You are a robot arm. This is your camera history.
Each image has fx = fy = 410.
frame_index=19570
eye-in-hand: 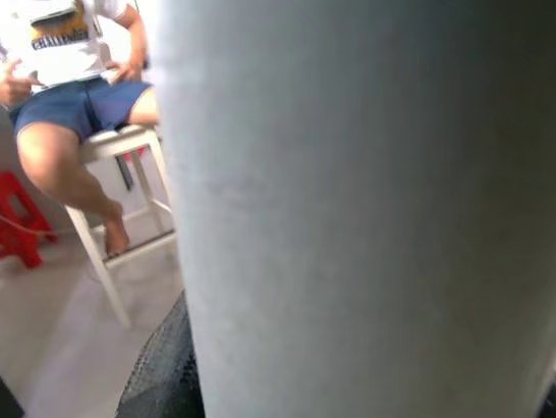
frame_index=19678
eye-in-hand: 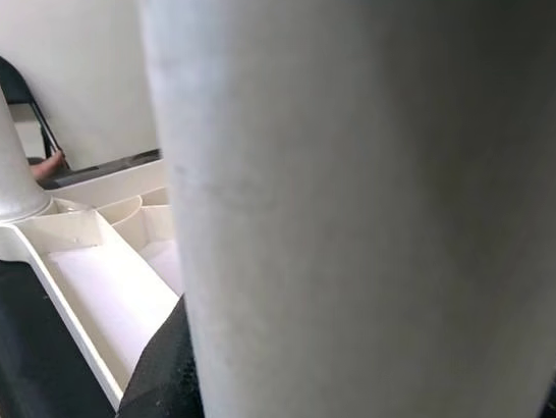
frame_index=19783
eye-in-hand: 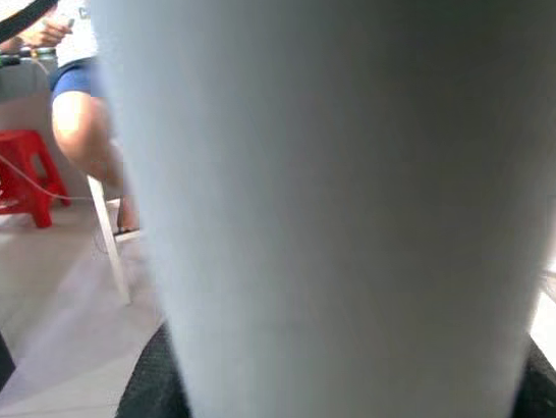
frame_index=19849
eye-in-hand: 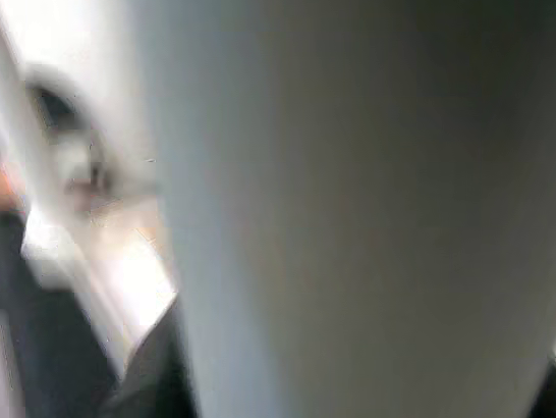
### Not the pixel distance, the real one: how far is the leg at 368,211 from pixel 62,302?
Around 14.0 inches, point to point.

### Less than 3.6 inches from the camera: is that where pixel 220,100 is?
Yep

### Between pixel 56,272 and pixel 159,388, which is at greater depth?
Farther: pixel 56,272

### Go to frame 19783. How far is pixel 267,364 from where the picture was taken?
The camera is 2.2 inches from pixel 267,364.

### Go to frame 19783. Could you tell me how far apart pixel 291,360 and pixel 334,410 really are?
Close to 0.4 inches.

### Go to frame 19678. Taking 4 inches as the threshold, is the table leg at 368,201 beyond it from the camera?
Nope

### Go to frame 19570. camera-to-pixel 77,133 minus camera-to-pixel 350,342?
Roughly 40.8 inches.

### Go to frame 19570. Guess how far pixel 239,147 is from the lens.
Depth: 1.9 inches.

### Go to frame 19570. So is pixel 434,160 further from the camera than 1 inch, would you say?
Yep

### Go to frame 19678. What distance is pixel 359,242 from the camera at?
1.8 inches, roughly.

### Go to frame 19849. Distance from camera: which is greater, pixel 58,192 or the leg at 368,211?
Pixel 58,192 is deeper.

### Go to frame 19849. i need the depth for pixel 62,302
About 13.3 inches.

